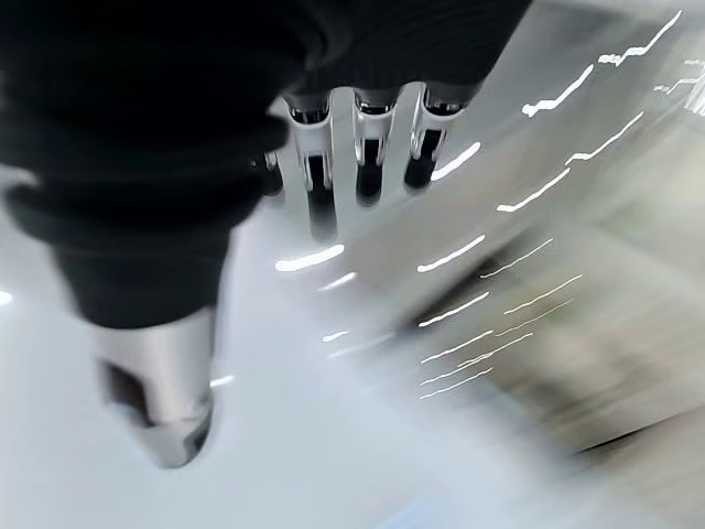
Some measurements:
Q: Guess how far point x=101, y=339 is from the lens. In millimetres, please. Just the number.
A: 64
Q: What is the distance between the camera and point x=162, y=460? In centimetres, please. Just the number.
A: 9.1
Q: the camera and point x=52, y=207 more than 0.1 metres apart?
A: No
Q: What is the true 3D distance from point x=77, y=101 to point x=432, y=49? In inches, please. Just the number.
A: 2.3
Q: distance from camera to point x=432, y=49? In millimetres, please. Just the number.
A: 66
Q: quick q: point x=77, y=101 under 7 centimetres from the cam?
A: Yes
